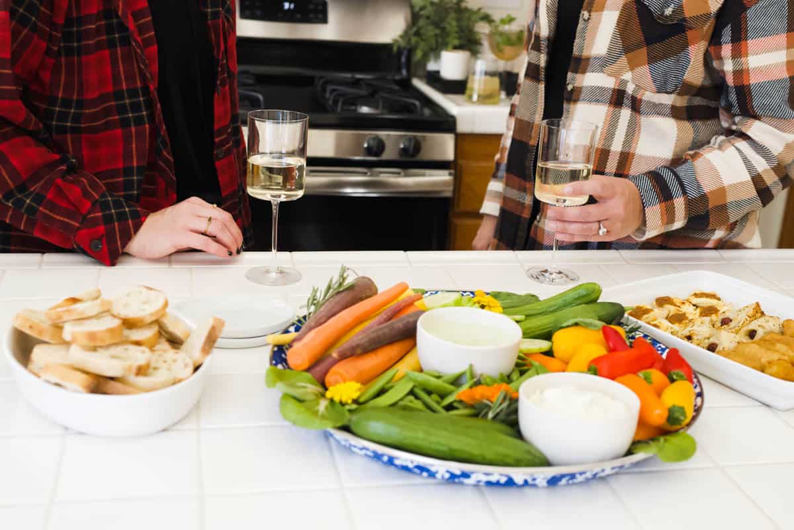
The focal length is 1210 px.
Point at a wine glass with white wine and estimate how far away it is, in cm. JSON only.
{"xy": [275, 176], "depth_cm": 173.0}
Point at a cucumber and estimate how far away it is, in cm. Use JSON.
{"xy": [445, 437], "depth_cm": 124.3}
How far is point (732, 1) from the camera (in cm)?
196.4
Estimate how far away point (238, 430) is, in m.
1.336
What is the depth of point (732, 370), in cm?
147.1
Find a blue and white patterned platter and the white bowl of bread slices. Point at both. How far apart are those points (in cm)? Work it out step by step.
Blue and white patterned platter: pixel (476, 469), depth ≈ 122.5 cm
White bowl of bread slices: pixel (111, 362), depth ≈ 124.8 cm
Difference in the image plane ≈ 38.9 cm
Depth difference = 124.8 - 122.5 = 2.3 cm
Total distance = sqrt(difference in the image plane^2 + depth difference^2) = sqrt(38.9^2 + 2.3^2) = 39.0 cm
